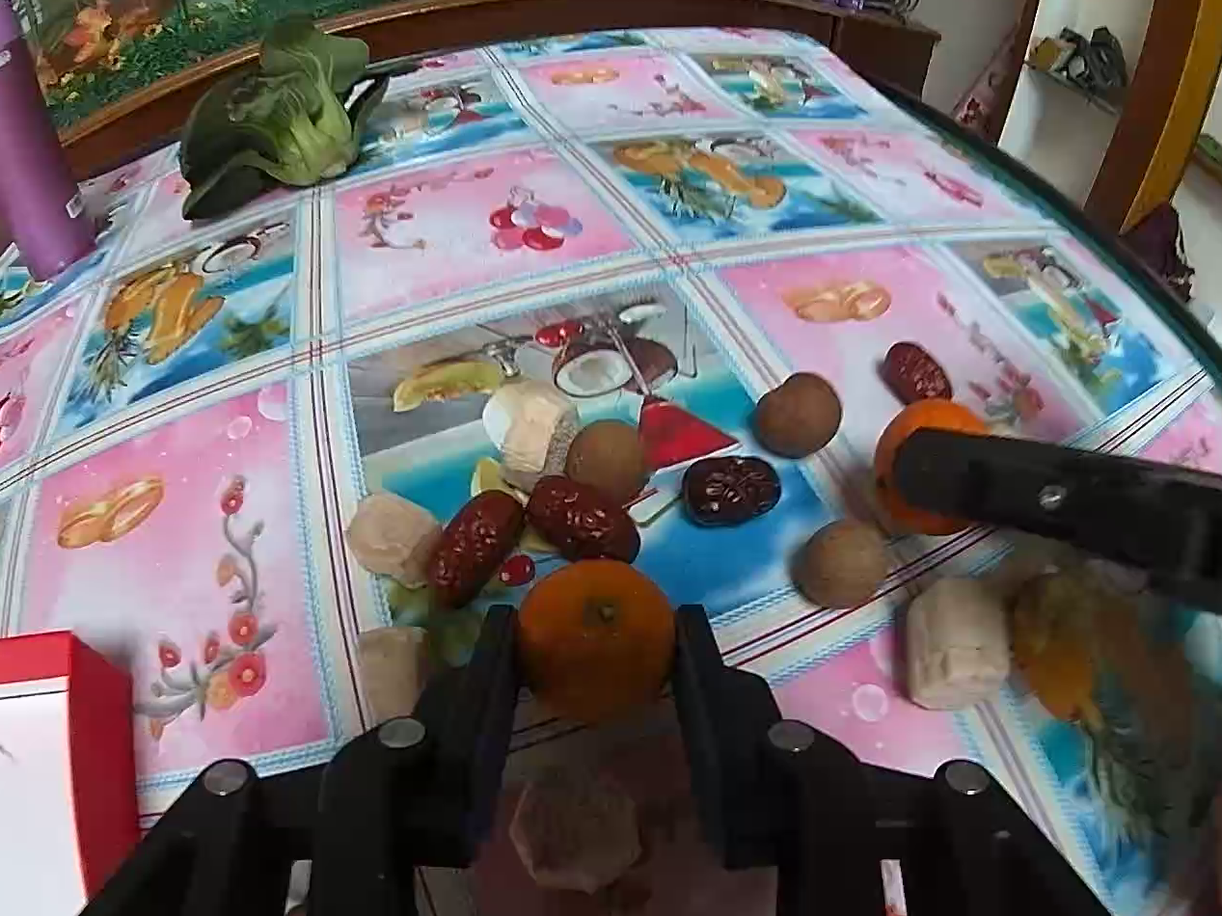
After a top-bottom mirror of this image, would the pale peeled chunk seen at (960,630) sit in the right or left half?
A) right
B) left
A)
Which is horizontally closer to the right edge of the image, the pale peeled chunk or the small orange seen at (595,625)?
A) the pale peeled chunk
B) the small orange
A)
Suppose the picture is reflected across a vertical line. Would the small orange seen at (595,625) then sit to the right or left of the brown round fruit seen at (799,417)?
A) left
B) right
B)
